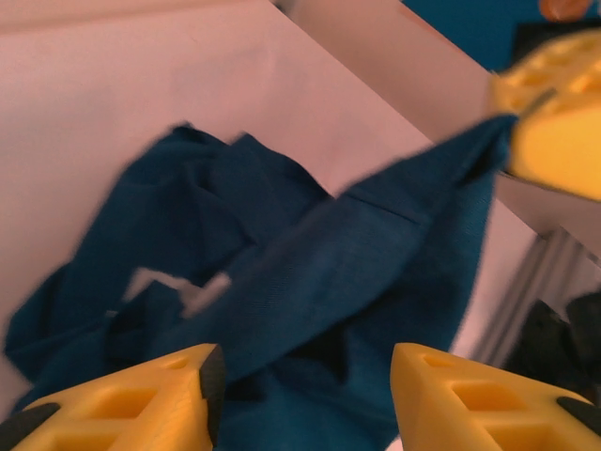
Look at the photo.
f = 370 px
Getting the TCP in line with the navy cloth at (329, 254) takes 0.8 cm to the right and 0.9 cm up.
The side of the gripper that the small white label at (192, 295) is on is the left.
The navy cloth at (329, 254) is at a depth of 12.5 cm.
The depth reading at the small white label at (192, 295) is 34.4 cm.
